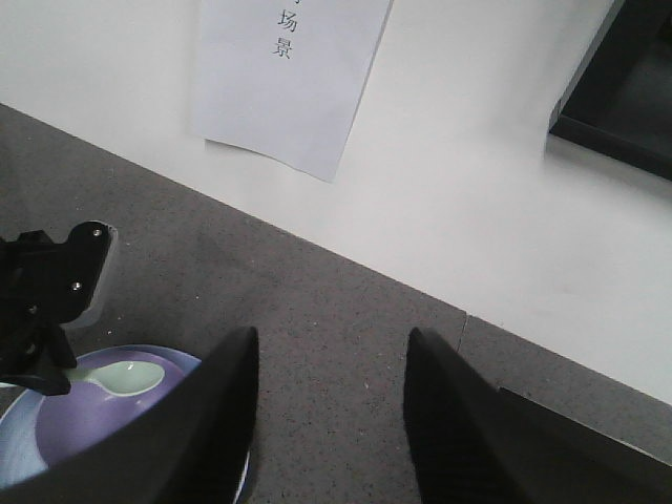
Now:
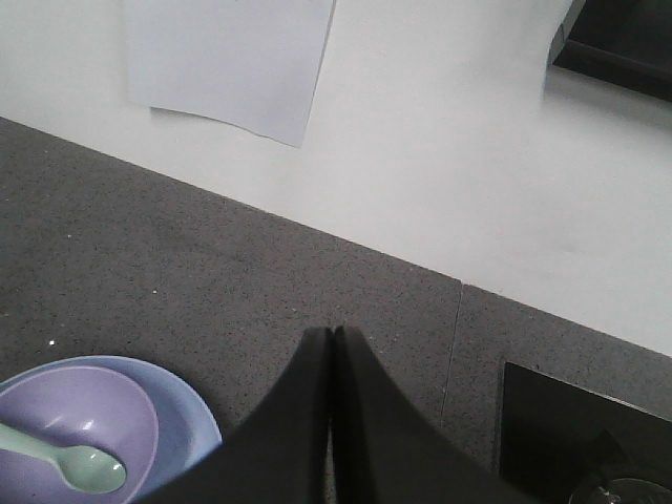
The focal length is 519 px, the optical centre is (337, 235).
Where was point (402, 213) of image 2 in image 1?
[417, 247]
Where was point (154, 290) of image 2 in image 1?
[197, 296]
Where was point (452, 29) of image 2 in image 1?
[468, 95]
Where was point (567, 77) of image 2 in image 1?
[562, 142]
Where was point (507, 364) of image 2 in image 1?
[501, 389]
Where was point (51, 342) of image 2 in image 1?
[109, 332]
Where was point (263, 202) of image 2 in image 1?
[294, 227]
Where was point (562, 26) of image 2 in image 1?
[560, 100]
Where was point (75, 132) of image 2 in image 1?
[138, 155]
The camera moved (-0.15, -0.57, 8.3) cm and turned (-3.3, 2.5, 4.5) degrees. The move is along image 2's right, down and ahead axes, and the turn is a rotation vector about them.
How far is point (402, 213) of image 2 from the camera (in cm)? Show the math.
Same point in image 1: (417, 247)
Lens distortion: small
With the camera's turn undone = (417, 247) rotated by (3.3, -2.5, -4.5) degrees = (394, 212)
Shift in x = 394 - 402 = -8 px, too small to triangulate
Depth ≈ 62.5 cm
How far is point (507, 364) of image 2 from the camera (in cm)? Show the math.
Same point in image 1: (501, 389)
Lens distortion: small
With the camera's turn undone = (501, 389) rotated by (3.3, -2.5, -4.5) degrees = (484, 343)
Shift in x = 484 - 507 = -23 px
Pixels from centre = 484 - 337 = 147 px
Depth = (focal length * move right - pixels from centre * move ahead) / shift = (519 * (-0.15) - 147 * 8.3) / (-23) = (-77.85 - 1220.1) / (-23) = -1297.95 / (-23) = 56.4 cm
